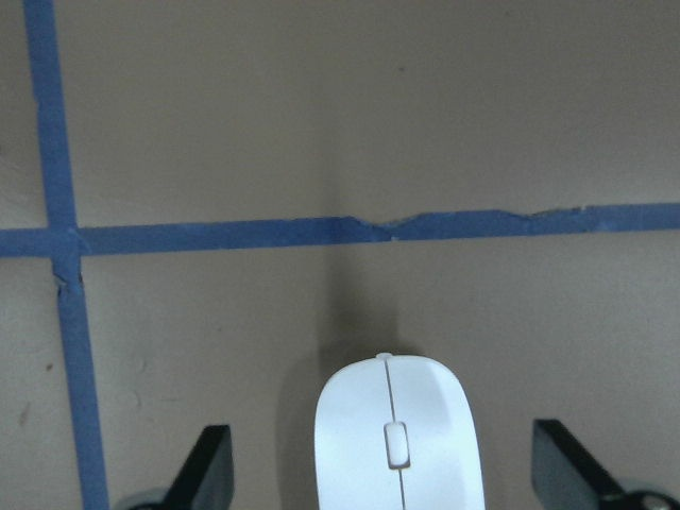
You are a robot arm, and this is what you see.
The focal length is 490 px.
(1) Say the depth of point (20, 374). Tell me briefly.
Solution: I'd estimate 182 millimetres.
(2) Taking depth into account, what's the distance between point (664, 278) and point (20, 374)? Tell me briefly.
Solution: Around 245 millimetres.
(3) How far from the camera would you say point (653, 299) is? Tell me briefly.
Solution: 189 millimetres.
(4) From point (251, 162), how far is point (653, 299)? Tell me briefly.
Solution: My estimate is 161 millimetres.
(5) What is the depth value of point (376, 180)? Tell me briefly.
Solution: It's about 178 millimetres away.
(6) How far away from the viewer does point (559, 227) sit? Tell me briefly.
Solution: Approximately 184 millimetres.
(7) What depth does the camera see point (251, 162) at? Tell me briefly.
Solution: 176 millimetres or so.
